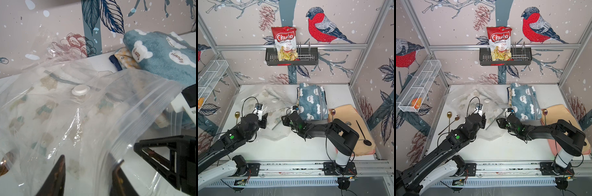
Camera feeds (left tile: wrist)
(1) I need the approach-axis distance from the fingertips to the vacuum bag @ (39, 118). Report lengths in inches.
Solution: 8.6 in
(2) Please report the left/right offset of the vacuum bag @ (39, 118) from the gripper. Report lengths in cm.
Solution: left 14.5 cm
